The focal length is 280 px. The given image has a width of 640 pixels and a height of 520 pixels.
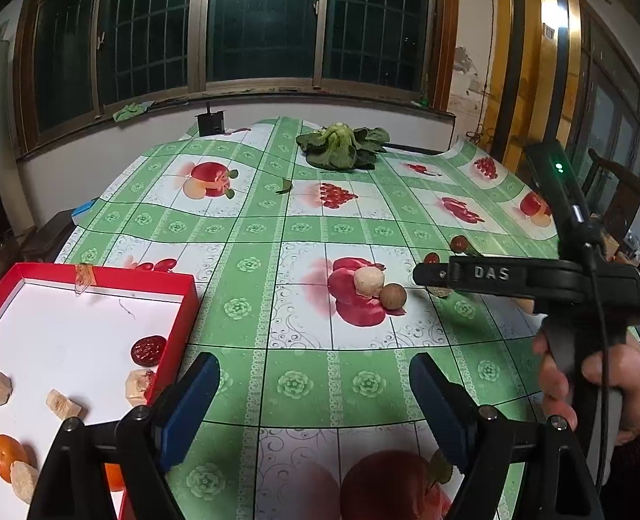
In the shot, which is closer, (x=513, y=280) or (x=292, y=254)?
(x=513, y=280)

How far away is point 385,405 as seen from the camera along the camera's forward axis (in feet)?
0.505

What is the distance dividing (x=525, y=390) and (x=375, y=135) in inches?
23.35

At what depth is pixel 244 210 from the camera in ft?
1.151

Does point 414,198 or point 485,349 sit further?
point 414,198

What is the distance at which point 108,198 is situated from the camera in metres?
0.300

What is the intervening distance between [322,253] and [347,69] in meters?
1.487

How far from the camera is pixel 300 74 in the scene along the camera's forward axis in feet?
4.010

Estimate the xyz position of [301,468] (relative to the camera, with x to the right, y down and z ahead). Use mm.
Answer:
(-9, 112, 119)

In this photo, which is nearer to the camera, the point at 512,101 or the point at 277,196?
the point at 277,196

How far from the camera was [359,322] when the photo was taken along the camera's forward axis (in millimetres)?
210

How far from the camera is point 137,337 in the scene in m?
0.168

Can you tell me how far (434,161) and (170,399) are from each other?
2.452 feet

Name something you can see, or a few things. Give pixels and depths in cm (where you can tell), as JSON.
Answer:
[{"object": "dark red slice", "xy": [147, 351], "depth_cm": 14.5}, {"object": "pale peeled fruit", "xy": [369, 281], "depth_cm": 22.4}, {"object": "small black box", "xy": [209, 123], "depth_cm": 49.6}, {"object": "white floor", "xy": [71, 335]}, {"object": "leafy green vegetable", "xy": [339, 145], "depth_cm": 49.8}, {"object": "brown round fruit", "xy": [394, 296], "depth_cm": 21.1}]

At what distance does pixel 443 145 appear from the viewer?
1.381 metres

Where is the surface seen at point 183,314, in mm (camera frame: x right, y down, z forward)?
(-93, 36, 171)

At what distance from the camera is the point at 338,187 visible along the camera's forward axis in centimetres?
42.5

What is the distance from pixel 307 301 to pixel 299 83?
4.544 feet
